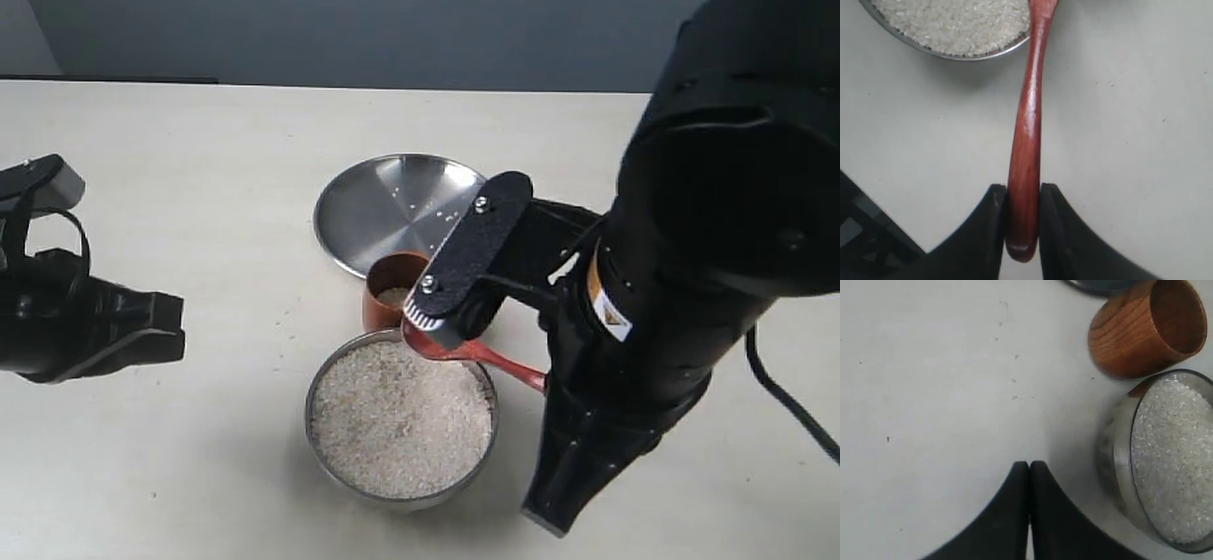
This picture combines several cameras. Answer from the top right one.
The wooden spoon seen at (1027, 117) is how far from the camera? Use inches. 4.4 in.
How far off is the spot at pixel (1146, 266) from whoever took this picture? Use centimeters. 36.8 cm.
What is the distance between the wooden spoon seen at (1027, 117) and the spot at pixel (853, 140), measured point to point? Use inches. 7.7 in.
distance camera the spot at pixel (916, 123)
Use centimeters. 25.0 cm.
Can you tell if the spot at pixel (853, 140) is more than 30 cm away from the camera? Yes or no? No.
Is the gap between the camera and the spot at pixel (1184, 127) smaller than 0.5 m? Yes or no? Yes.
